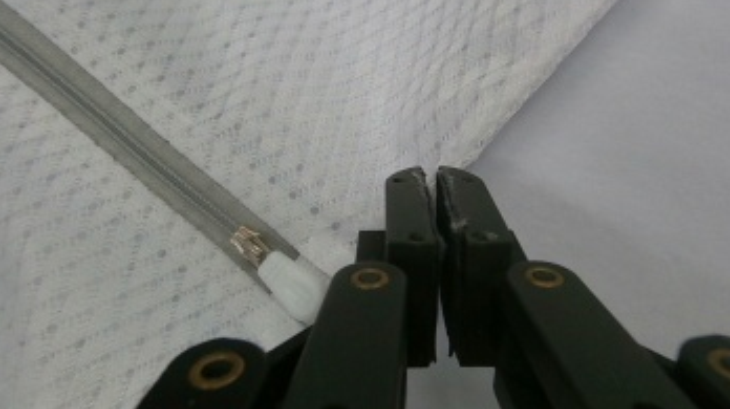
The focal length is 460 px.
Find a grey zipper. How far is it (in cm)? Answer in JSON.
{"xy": [51, 68], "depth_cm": 15.7}
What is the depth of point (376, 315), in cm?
6.2
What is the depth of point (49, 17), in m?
0.16
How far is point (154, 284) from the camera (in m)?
0.11
